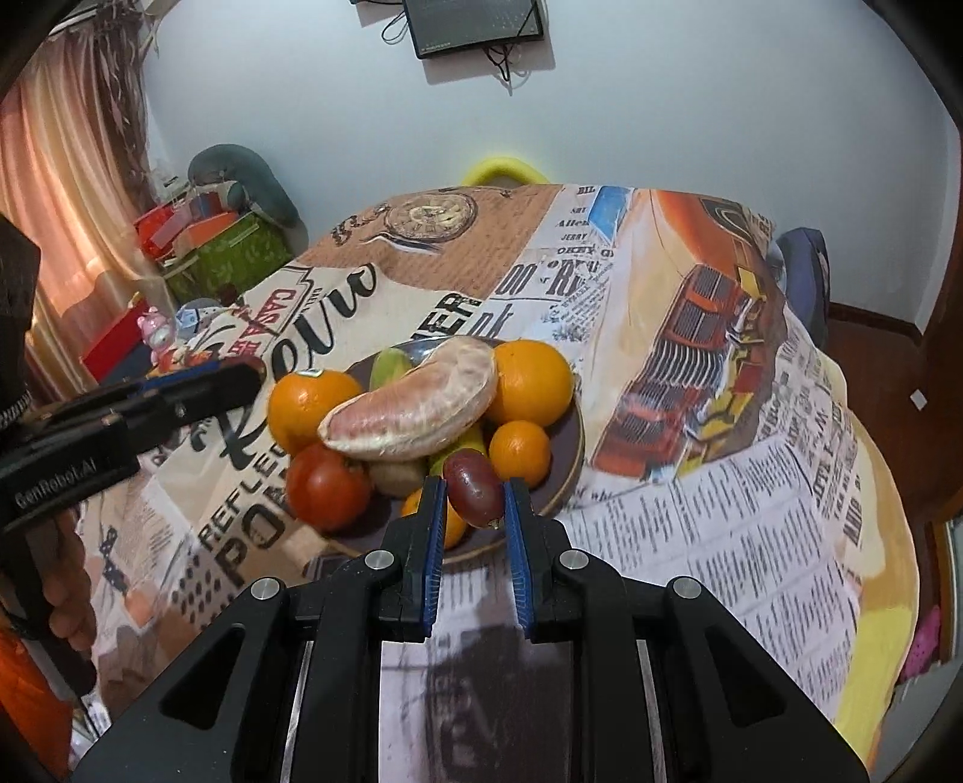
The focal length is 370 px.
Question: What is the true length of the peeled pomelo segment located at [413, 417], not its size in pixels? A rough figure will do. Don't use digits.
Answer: nine centimetres

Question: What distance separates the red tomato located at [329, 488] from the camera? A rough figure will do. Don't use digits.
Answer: seventeen centimetres

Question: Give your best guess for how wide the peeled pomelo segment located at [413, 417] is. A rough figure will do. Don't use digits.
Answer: four centimetres

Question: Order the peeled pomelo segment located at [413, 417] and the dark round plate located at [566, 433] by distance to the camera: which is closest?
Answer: the peeled pomelo segment

